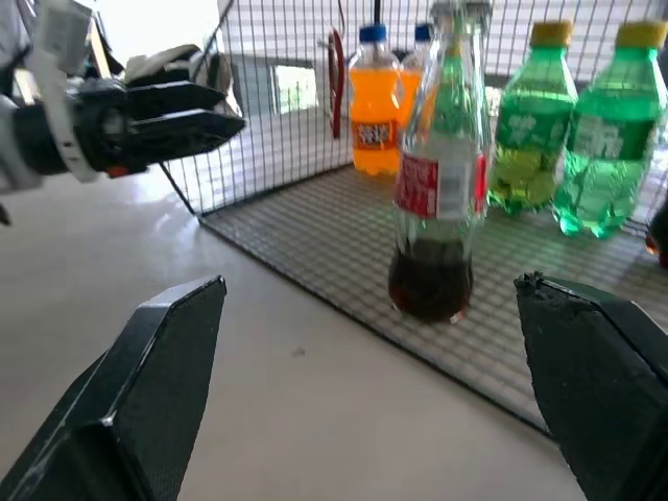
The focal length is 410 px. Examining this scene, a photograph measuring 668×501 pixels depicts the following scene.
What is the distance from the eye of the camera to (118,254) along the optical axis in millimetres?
362

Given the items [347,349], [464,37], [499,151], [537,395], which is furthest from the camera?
[499,151]

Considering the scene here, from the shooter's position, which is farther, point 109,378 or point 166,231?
point 166,231

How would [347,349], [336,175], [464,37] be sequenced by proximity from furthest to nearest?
[336,175], [347,349], [464,37]

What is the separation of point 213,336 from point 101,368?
0.108 ft

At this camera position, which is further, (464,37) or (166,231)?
(166,231)

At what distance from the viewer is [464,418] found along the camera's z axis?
0.207 meters

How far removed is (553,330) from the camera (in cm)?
8.3

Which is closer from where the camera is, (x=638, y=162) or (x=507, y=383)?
(x=507, y=383)

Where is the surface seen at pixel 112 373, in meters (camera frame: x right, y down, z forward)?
(-0.033, 0.018, 0.061)

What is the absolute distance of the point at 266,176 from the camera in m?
0.506

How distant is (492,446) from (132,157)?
0.274m

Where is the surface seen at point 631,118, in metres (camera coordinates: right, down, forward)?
(0.218, -0.095, 0.293)

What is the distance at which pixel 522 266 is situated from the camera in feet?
1.052

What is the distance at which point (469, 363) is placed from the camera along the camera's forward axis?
0.237 meters

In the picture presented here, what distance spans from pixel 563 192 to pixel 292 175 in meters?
0.292

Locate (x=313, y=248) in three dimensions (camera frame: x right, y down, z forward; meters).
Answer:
(-0.013, -0.001, 0.355)

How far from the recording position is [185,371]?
0.253ft

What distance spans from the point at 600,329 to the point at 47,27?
30.9 cm

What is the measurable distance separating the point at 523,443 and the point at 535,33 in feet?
1.026

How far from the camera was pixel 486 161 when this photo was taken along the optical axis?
0.744 feet

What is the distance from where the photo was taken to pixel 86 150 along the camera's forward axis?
0.266 m

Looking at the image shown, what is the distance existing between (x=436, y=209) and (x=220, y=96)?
0.199 metres
